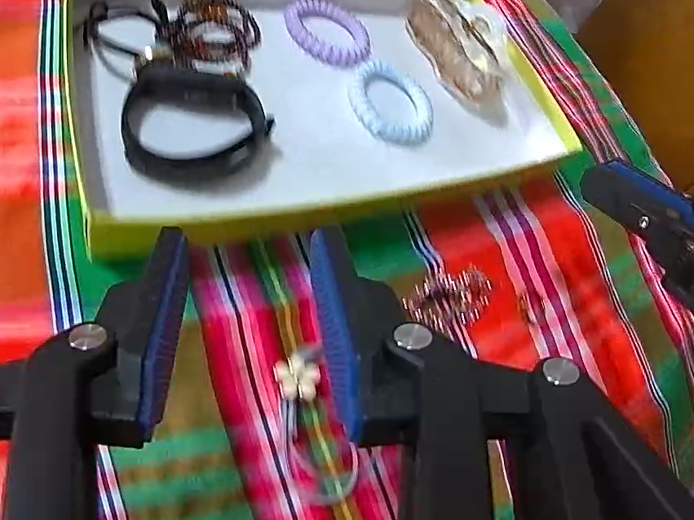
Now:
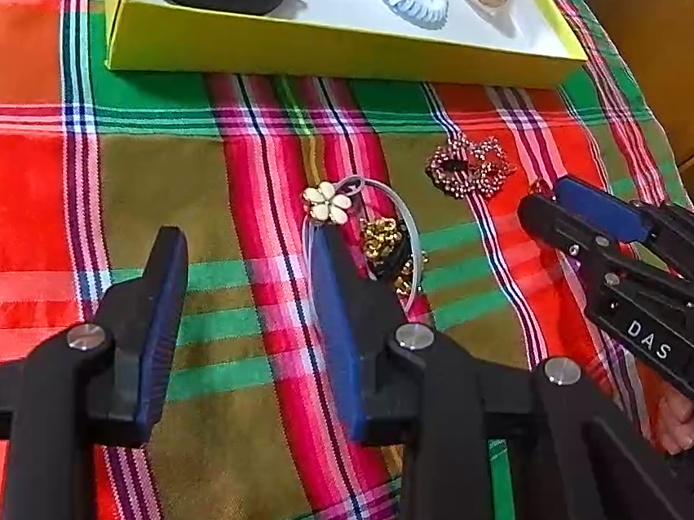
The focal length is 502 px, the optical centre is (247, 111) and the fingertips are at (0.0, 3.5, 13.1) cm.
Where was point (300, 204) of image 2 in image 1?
[274, 375]
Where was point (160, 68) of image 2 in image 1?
[138, 253]
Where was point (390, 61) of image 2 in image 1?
[368, 204]
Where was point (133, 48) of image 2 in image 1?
[109, 249]
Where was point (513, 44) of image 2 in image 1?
[502, 147]
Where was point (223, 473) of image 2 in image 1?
out of view
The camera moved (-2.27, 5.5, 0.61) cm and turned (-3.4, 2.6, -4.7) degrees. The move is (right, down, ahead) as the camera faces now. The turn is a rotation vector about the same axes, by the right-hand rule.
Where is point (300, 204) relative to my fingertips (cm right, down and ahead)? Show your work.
Same point in image 1: (274, 375)
Lens distortion: too large to triangulate
Depth ≈ 17.1 cm
Right of the camera = (x - centre x) * depth / focal length = (300 - 247) * 17.1 / 502 = 1.8 cm
Down from the camera = (y - centre y) * depth / focal length = (204 - 111) * 17.1 / 502 = 3.2 cm
From the fingertips = (right, down, depth) - fingertips = (1.8, 3.2, 17.1) - (0.0, 3.5, 13.1) = (1.8, -0.3, 4.0) cm
Between the fingers? no
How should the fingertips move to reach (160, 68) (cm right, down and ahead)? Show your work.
Same point in image 1: (138, 253)
Lens distortion: small
Corrected for the turn = (138, 253) rotated by (3.4, -2.6, 4.7) degrees = (106, 213)
Parallax in y = 213 - 68 = 145 px
Pixels from centre = 213 - 111 = 102 px
Depth = (focal length * move down - pixels from centre * move ahead) / parallax = (502 * 5.5 - 102 * 0.61) / 145 = (2761 - 62.22) / 145 = 2698.78 / 145 = 18.6 cm
Right of the camera = (x - centre x) * depth / focal length = (160 - 247) * 18.6 / 502 = -3.2 cm
Down from the camera = (y - centre y) * depth / focal length = (68 - 111) * 18.6 / 502 = -1.6 cm
From the fingertips = (right, down, depth) - fingertips = (-3.2, -1.6, 18.6) - (0.0, 3.5, 13.1) = (-3.2, -5.1, 5.5) cm
Between the fingers? no
